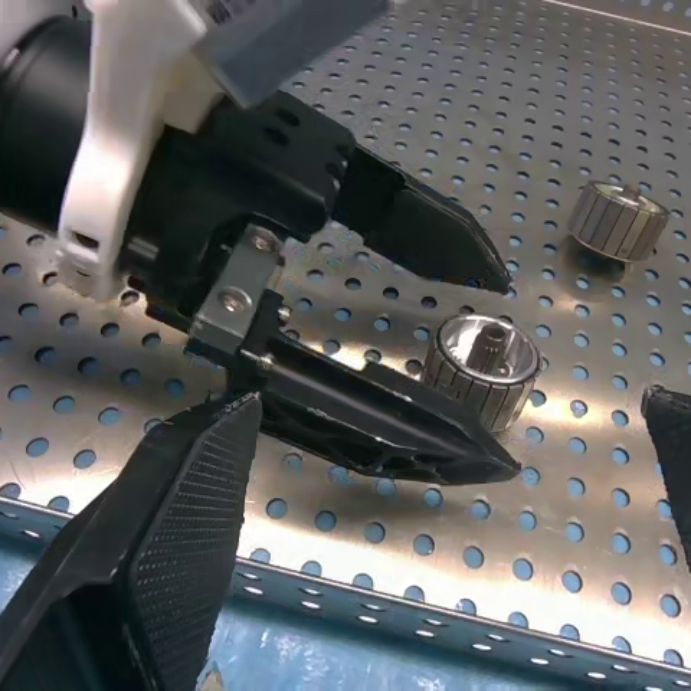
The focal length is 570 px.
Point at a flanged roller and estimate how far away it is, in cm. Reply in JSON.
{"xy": [616, 222], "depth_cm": 23.4}
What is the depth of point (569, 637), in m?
0.16
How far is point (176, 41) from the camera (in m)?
0.10
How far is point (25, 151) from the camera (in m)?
0.12
